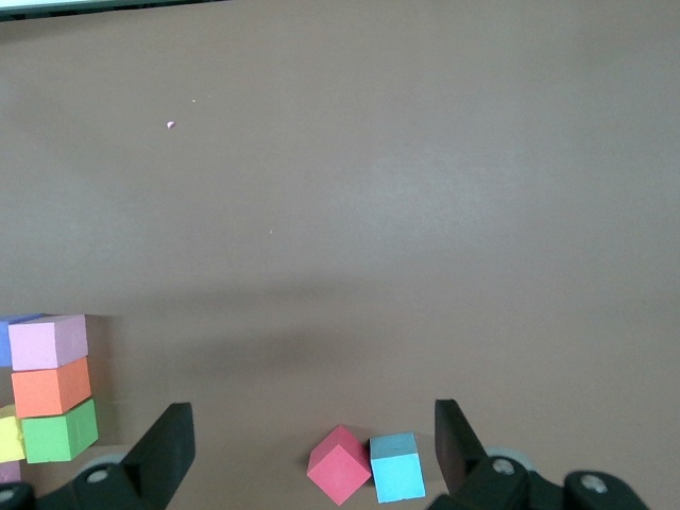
[request] How far would the fingers have to move in a straight line to touch the light-blue block at (395, 461)? A rough figure will do. Tell me briefly.
[reply] About 42 cm.
[request] How far would the fingers have to move in a straight line to touch the pink block at (338, 468)? A rough figure will do. Tell me briefly.
[reply] About 41 cm.
